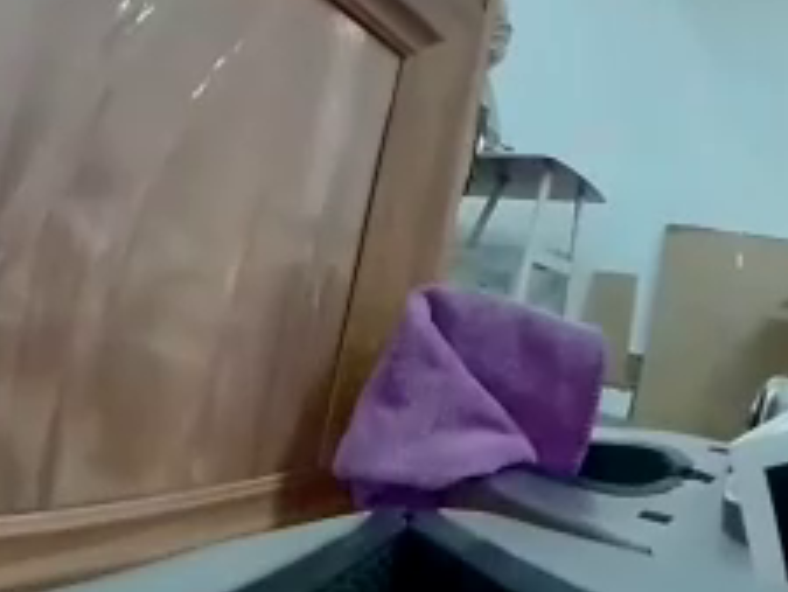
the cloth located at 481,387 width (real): 8.5 cm
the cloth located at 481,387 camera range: 19.0 cm
